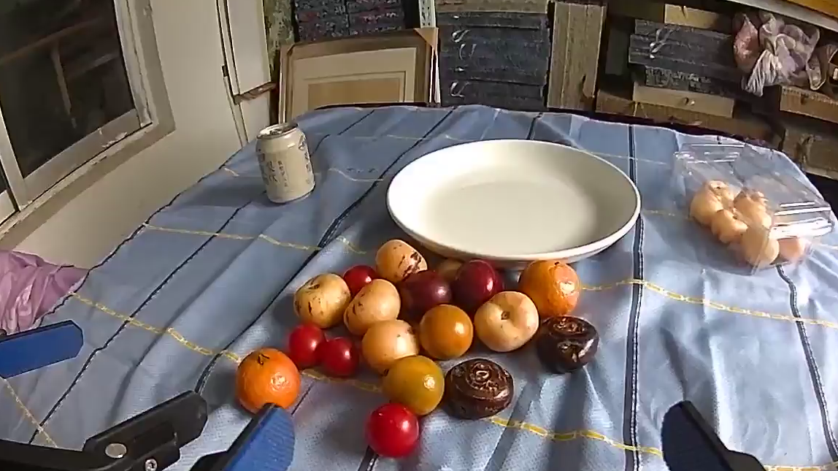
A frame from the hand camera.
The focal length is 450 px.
Query: Does a 94 millimetres opening suffice to grasp the dark brown fruit located at (477, 383) across its width? Answer yes or no.
Result: Yes
Query: Depth estimate for the white plate located at (501, 201), please. Measure in mm.
Result: 485 millimetres
Query: Could you estimate how far the pale can located at (282, 149) is from the camera? Measure in mm.
Result: 476 millimetres
Query: how far apart the white plate located at (501, 201) and the pale can located at (282, 149)
Measure in mm.
Result: 264 millimetres
